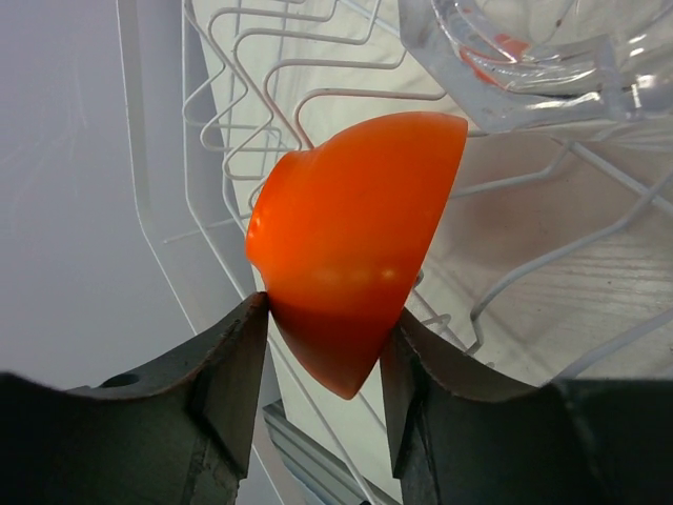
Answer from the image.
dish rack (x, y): column 225, row 117
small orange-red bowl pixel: column 353, row 242
